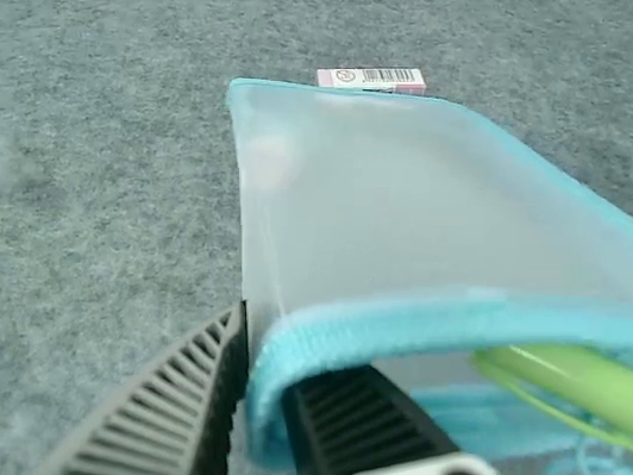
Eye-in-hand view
Question: Give the depth of pixel x=45, y=276 relative to the camera. [cm]
Answer: The camera sees pixel x=45, y=276 at a depth of 20.2 cm.

Question: Give the depth of pixel x=181, y=214 relative to the camera. [cm]
Answer: The camera sees pixel x=181, y=214 at a depth of 22.7 cm.

Question: Give the depth of pixel x=170, y=430 relative to the camera. [cm]
Answer: The camera sees pixel x=170, y=430 at a depth of 8.8 cm.

Question: Give the depth of pixel x=357, y=332 relative to the camera. [cm]
Answer: The camera sees pixel x=357, y=332 at a depth of 9.9 cm.

Question: Give the depth of pixel x=63, y=372 relative to the camera. [cm]
Answer: The camera sees pixel x=63, y=372 at a depth of 18.4 cm.

Question: Give the depth of pixel x=16, y=250 relative to the camera. [cm]
Answer: The camera sees pixel x=16, y=250 at a depth of 20.4 cm.

